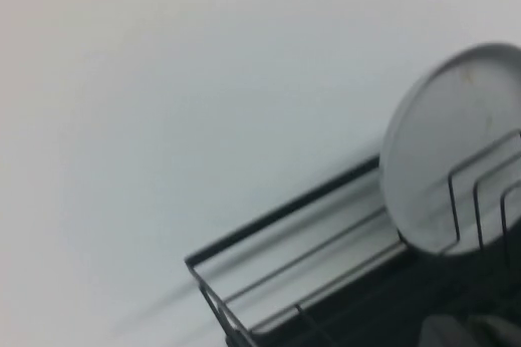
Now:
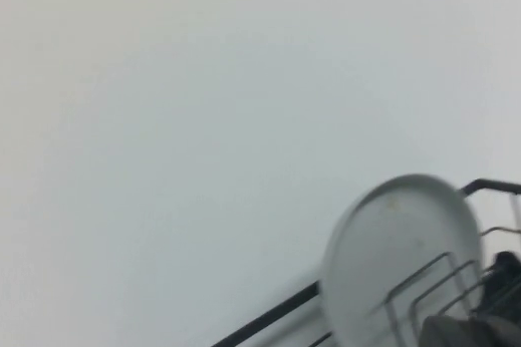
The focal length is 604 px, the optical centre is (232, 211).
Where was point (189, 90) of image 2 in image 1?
out of view
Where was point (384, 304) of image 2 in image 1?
[445, 182]
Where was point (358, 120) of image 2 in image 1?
out of view
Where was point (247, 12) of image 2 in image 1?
out of view
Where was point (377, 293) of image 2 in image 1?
[439, 170]
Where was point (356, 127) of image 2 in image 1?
out of view
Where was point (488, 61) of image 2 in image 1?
out of view
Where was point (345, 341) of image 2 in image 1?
[397, 218]
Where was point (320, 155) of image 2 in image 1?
[390, 18]
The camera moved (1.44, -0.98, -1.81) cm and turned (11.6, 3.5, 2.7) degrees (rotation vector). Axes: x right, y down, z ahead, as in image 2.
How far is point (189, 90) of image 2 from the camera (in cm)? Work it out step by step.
Match in image 1: out of view, so can't triangulate
Depth by eye ≈ 53.9 cm
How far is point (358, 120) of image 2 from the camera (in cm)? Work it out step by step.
Match in image 1: out of view, so can't triangulate
Depth by eye ≈ 62.5 cm
